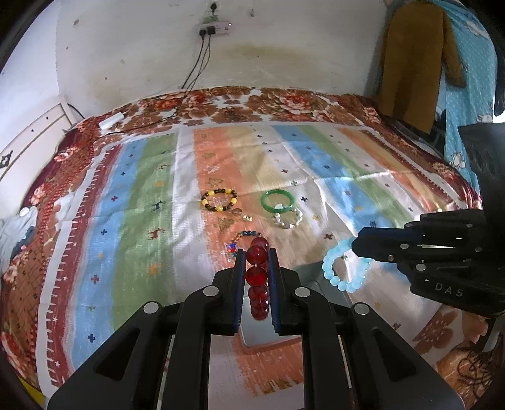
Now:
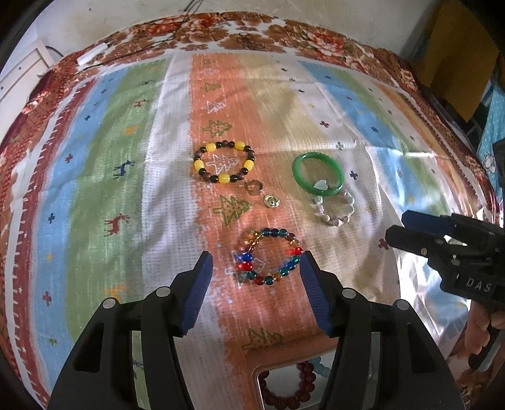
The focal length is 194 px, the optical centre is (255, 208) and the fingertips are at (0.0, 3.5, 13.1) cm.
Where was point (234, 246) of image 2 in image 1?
[225, 241]
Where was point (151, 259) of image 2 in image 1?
[178, 249]
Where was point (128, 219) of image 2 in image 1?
[163, 230]
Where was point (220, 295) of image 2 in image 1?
[218, 264]
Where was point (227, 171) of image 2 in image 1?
[221, 205]
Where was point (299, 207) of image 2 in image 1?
[264, 220]
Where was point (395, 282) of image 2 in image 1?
[339, 257]
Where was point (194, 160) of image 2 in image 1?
[202, 200]
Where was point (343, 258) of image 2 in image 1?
[295, 245]
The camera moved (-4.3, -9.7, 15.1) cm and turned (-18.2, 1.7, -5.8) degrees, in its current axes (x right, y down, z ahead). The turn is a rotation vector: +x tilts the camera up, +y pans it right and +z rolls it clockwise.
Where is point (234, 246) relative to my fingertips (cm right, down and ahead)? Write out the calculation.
Same point in image 1: (225, 241)
Lens distortion: small
Corrected for the turn = (225, 241) rotated by (18.2, -1.7, 5.8) degrees = (219, 175)
Parallax in y = 175 - 246 = -71 px
Pixels from centre = 175 - 208 = -33 px
Depth = (focal length × move down - pixels from centre × move ahead) / parallax = (194 × (-9.7) - (-33) × 15.1) / (-71) = (-1881.8 - (-498.3)) / (-71) = -1383.5 / (-71) = 19.5 cm
Right of the camera = (x - centre x) × depth / focal length = (234 - 255) × 19.5 / 194 = -2.1 cm
Down from the camera = (y - centre y) × depth / focal length = (246 - 208) × 19.5 / 194 = 3.8 cm
From the fingertips = (right, down, depth) - fingertips = (-2.1, 3.8, 19.5) - (0.0, 3.5, 13.1) = (-2.1, 0.3, 6.4) cm
Between the fingers? no
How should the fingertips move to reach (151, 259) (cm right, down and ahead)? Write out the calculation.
Same point in image 1: (178, 249)
Lens distortion: large, but it has little effect on this depth
Corrected for the turn = (178, 249) rotated by (18.2, -1.7, 5.8) degrees = (171, 179)
Parallax in y = 179 - 259 = -80 px
Pixels from centre = 179 - 208 = -29 px
Depth = (focal length × move down - pixels from centre × move ahead) / parallax = (194 × (-9.7) - (-29) × 15.1) / (-80) = (-1881.8 - (-437.9)) / (-80) = -1443.9 / (-80) = 18.0 cm
Right of the camera ≈ -11.1 cm
Down from the camera ≈ 5.4 cm
From the fingertips = (right, down, depth) - fingertips = (-11.1, 5.4, 18.0) - (0.0, 3.5, 13.1) = (-11.1, 1.9, 4.9) cm
Between the fingers? no
